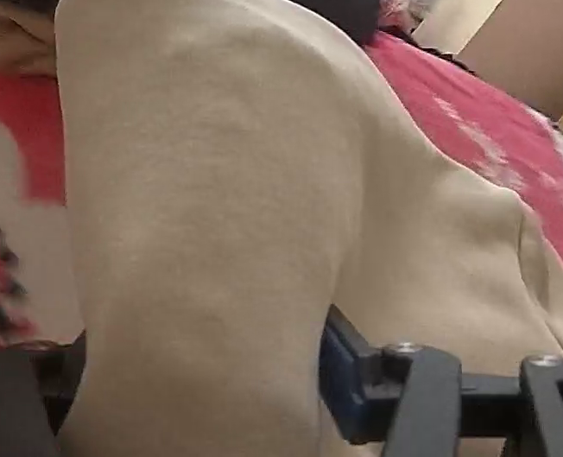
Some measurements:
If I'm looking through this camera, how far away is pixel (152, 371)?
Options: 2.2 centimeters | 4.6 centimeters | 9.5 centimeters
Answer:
9.5 centimeters
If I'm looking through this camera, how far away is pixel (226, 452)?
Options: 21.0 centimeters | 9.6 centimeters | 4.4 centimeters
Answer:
9.6 centimeters
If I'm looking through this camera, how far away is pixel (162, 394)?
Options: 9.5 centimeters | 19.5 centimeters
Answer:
9.5 centimeters
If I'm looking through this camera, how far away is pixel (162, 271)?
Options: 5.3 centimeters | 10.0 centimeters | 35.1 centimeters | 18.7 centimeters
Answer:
10.0 centimeters
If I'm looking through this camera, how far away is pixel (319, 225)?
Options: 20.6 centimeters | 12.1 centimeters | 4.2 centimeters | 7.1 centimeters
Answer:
12.1 centimeters
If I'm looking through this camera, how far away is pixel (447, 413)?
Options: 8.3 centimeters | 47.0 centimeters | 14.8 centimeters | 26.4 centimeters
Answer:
8.3 centimeters
